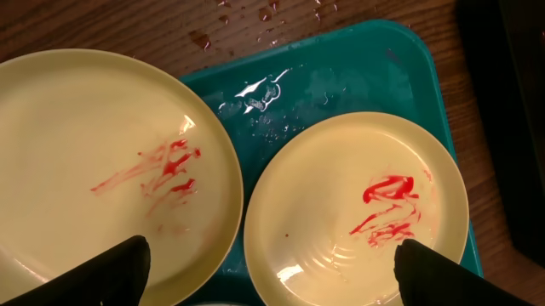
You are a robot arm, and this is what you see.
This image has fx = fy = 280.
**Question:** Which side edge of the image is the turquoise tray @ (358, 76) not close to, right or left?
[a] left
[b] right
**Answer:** [a] left

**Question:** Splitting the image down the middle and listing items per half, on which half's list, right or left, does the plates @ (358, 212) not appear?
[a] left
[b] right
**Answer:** [a] left

